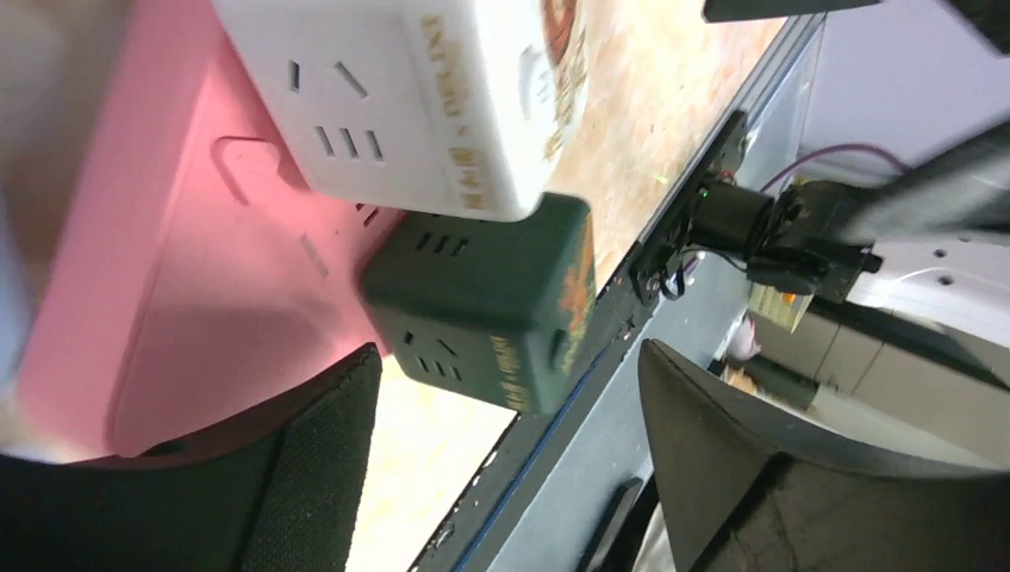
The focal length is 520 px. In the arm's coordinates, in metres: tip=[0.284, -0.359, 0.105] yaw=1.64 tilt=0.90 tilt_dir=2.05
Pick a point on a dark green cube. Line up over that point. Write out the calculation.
Dark green cube: at (478, 288)
Spot straight below the gripper: (513, 352)
Error right in the image ≈ -0.002 m
Error up in the image ≈ 0.017 m
Image right, in the arm's axes = (cos(yaw), sin(yaw)) = (cos(1.64), sin(1.64)) = (-0.069, 0.998)
Image up, in the arm's axes = (-sin(yaw), cos(yaw)) = (-0.998, -0.069)
Move = error right × image right + error up × image up = -0.002 × (-0.069, 0.998) + 0.017 × (-0.998, -0.069) = (-0.017, -0.003) m
Target = tip + move = (0.284, -0.359) + (-0.017, -0.003) = (0.267, -0.362) m
Distance to move = √((-0.017)² + (-0.003)²) = 0.017 m
Lined up before the move (within 0.02 m)? 0.017 < 0.02, so yes
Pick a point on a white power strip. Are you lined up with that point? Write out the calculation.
White power strip: at (422, 92)
Spot straight below the gripper: (513, 352)
Error right in the image ≈ -0.027 m
Error up in the image ≈ 0.076 m
Image right, in the arm's axes = (cos(yaw), sin(yaw)) = (cos(1.64), sin(1.64)) = (-0.069, 0.998)
Image up, in the arm's axes = (-sin(yaw), cos(yaw)) = (-0.998, -0.069)
Move = error right × image right + error up × image up = -0.027 × (-0.069, 0.998) + 0.076 × (-0.998, -0.069) = (-0.074, -0.032) m
Target = tip + move = (0.284, -0.359) + (-0.074, -0.032) = (0.210, -0.391) m
Distance to move = √((-0.074)² + (-0.032)²) = 0.081 m
Lined up (within 0.02 m)? 0.081 ≥ 0.02, so no
